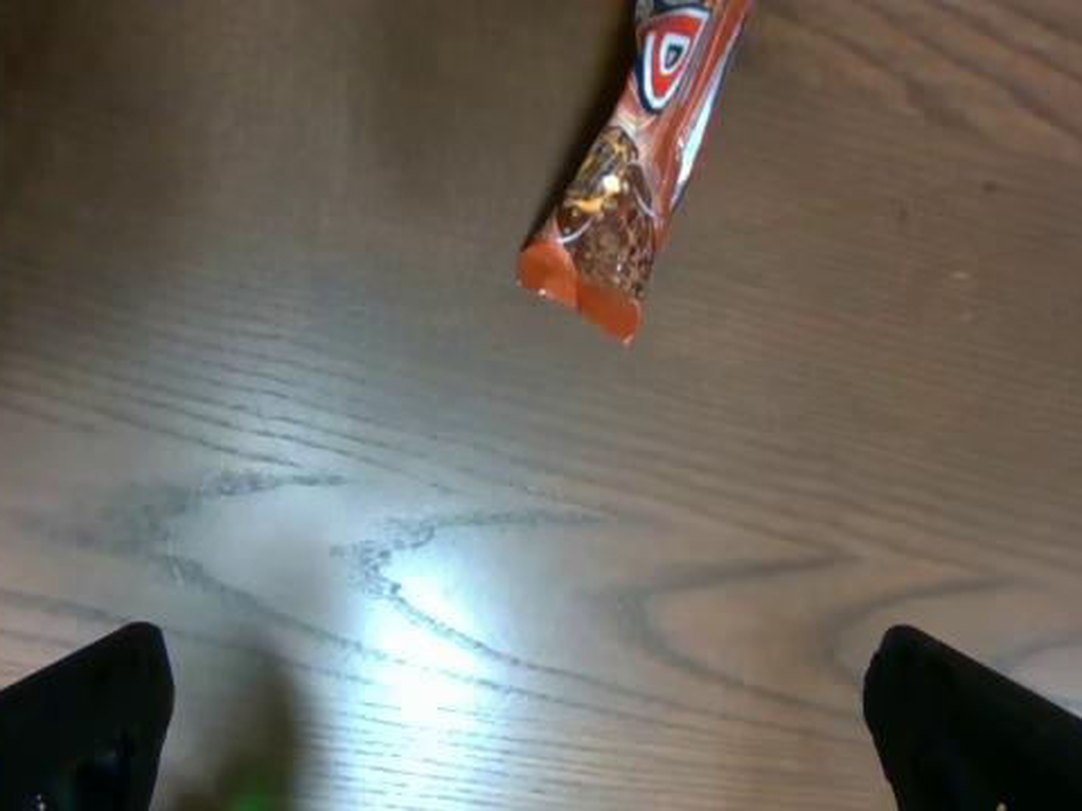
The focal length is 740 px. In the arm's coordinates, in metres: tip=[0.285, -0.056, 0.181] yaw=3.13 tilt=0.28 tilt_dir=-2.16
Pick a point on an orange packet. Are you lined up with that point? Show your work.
Orange packet: pixel (587, 260)
Going straight down, the gripper lands at: (433, 386)
Error right in the image ≈ 0.051 m
Error up in the image ≈ 0.049 m
Image right, in the arm's axes = (cos(yaw), sin(yaw)) = (cos(3.13), sin(3.13)) = (-1.000, 0.012)
Image up, in the arm's axes = (-sin(yaw), cos(yaw)) = (-0.012, -1.000)
Move = error right · image right + error up · image up = 0.051 · (-1.000, 0.012) + 0.049 · (-0.012, -1.000) = (-0.052, -0.048) m
Goal = tip + move = (0.285, -0.056) + (-0.052, -0.048) = (0.233, -0.104) m
Length of the move = √((-0.052)² + (-0.048)²) = 0.071 m
Lined up (within 0.02 m)? 0.071 ≥ 0.02, so no
